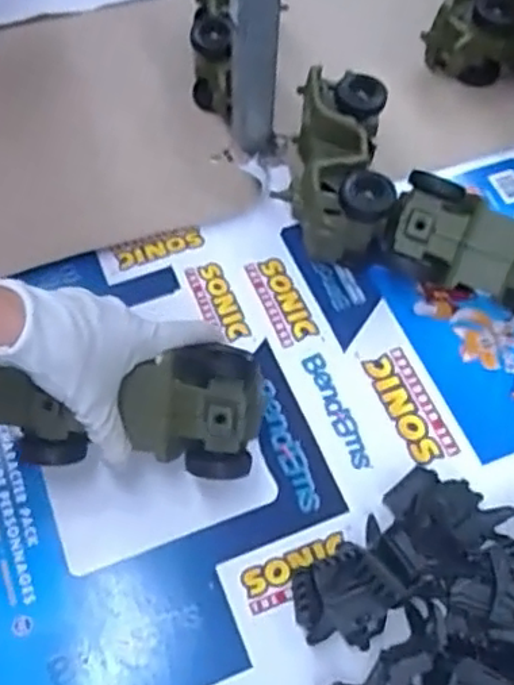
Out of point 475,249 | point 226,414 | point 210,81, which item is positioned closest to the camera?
point 226,414

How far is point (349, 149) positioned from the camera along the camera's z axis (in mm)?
643

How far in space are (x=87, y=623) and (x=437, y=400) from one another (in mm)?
299

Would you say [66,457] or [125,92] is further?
[125,92]

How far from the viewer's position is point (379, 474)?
559 millimetres

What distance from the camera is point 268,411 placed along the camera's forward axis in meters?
0.58

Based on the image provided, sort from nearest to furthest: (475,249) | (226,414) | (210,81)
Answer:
(226,414) < (475,249) < (210,81)

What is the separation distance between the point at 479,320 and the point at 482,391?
6.3 centimetres

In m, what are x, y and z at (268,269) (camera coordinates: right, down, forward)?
(0.010, -0.062, 0.647)

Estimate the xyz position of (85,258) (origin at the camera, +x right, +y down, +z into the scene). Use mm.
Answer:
(-144, -71, 642)

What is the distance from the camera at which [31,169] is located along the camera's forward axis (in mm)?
770

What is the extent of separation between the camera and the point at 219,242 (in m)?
0.66

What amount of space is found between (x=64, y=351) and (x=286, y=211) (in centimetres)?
28.3

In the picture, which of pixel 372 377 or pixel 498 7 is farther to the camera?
pixel 498 7

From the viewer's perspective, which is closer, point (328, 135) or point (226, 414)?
point (226, 414)

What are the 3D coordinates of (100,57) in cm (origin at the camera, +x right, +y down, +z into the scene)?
(-16.3, -29.8, 79.4)

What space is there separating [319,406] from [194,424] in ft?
0.38

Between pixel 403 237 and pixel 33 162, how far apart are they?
1.291 feet

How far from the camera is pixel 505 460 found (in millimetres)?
567

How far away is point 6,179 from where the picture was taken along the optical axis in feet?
2.53

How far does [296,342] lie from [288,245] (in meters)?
0.10

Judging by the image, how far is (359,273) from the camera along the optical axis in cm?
65.0

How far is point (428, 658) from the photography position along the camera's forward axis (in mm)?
457
